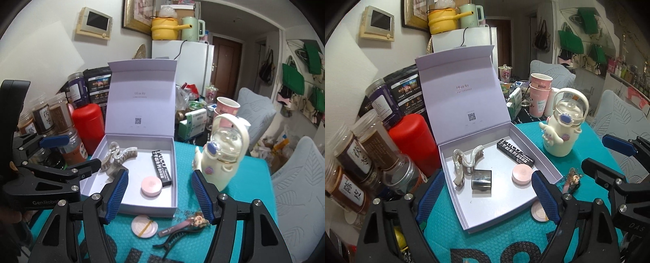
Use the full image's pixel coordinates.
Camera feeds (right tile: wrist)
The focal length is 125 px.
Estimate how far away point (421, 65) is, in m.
0.258
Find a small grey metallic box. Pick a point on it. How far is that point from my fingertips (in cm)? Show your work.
Where the fingertips would meet: pixel (486, 168), depth ≈ 13.1 cm
Small grey metallic box: pixel (481, 180), depth ≈ 25.2 cm
Ahead = object depth - fingertip depth = 25.2 - 13.1 = 12.1 cm
Right of the fingertips ≈ -1.1 cm
Down from the fingertips ≈ 5.8 cm
Distance = √(ahead² + right² + down²) = √(12.1² + (-1.1)² + 5.8²) = 13.5 cm
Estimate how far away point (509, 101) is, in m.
0.413
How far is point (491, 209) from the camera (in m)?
0.231
